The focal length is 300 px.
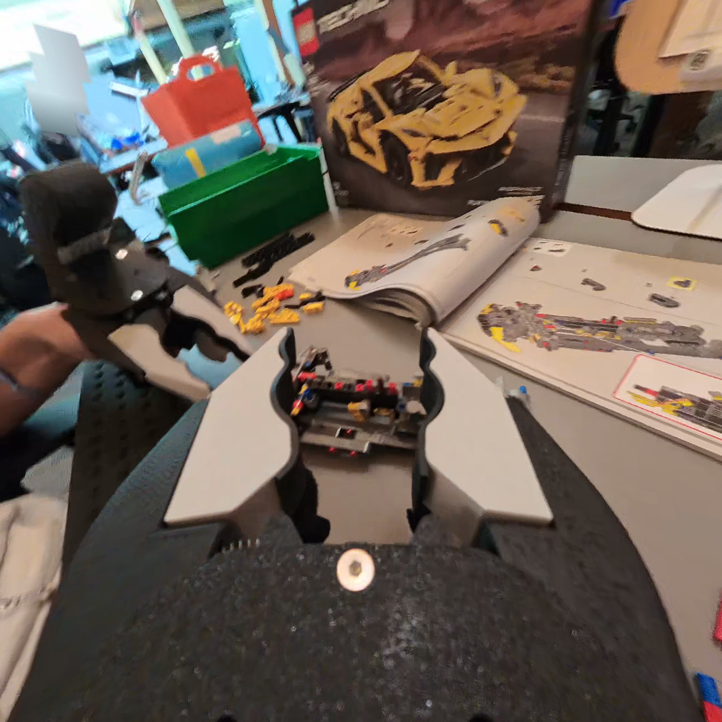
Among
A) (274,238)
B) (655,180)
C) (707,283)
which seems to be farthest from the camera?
(274,238)

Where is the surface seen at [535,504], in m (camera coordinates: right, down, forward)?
(0.036, 0.030, 0.063)

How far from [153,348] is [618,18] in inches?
69.16

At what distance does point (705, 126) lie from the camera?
1.856 meters

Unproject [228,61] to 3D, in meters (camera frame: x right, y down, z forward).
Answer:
(-2.062, -4.665, 4.712)

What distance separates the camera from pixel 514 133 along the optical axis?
13.41 inches

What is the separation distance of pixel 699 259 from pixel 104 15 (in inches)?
288.00

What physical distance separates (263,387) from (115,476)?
23.6cm

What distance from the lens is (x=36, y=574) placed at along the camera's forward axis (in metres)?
0.222

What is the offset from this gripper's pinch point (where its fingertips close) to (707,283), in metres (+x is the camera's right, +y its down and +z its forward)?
(0.287, -0.049, 0.098)

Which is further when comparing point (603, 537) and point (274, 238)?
point (274, 238)

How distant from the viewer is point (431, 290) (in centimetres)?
26.8

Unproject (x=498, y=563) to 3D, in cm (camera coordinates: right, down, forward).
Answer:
(2.3, 3.4, 5.0)

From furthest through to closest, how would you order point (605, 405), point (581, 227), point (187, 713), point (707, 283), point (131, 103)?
1. point (131, 103)
2. point (581, 227)
3. point (707, 283)
4. point (605, 405)
5. point (187, 713)

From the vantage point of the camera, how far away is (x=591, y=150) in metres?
2.011

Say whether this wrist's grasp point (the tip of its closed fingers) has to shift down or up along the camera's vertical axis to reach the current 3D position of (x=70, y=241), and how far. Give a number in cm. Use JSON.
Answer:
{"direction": "up", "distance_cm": 6.6}

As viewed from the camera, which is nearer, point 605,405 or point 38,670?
point 38,670

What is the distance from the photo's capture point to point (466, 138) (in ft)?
1.227

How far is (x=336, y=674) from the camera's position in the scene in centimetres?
4.0

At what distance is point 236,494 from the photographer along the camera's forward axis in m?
0.065

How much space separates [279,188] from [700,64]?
503 mm

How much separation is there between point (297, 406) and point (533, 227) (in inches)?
12.55

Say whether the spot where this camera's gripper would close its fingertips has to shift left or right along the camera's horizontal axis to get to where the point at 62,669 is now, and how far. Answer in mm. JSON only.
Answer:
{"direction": "left", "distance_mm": 41}

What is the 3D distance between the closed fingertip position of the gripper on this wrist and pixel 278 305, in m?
0.269

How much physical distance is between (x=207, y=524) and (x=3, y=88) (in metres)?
7.069

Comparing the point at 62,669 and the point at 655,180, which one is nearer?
the point at 62,669

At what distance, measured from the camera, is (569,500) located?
0.064 m
